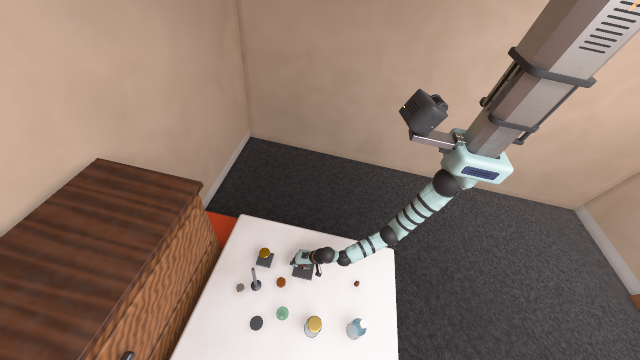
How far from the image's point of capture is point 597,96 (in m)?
2.00

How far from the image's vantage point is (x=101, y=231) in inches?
32.43

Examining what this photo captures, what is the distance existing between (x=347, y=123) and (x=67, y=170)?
223.1cm

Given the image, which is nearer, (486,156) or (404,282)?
(486,156)

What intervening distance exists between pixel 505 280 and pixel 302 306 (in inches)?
84.27

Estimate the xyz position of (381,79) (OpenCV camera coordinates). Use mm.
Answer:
(584, -955, 2214)

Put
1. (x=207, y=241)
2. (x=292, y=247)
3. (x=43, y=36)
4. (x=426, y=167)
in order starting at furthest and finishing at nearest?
(x=426, y=167) → (x=292, y=247) → (x=207, y=241) → (x=43, y=36)

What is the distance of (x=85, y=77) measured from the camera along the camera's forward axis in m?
0.96

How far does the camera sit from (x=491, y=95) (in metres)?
0.66

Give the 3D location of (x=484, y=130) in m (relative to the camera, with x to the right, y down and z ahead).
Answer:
(0.488, -0.147, 0.691)

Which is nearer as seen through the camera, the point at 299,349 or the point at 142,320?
the point at 142,320

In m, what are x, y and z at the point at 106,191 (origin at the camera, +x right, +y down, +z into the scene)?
(-0.850, 0.046, 0.928)

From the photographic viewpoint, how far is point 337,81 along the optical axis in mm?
2302

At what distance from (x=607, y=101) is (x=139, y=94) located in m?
3.54

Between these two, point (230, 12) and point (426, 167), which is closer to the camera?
point (230, 12)

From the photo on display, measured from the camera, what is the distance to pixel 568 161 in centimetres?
249.9

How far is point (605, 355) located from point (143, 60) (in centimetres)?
389.8

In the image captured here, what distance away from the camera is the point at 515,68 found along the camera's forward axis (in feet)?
1.92

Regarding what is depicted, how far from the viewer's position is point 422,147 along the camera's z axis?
2692 millimetres

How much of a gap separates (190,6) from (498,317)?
327.3cm

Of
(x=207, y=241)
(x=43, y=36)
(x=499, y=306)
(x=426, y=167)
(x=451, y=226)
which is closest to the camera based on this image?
(x=43, y=36)

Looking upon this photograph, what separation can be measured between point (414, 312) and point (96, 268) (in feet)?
6.73

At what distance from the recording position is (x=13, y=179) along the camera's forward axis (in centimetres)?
80.6
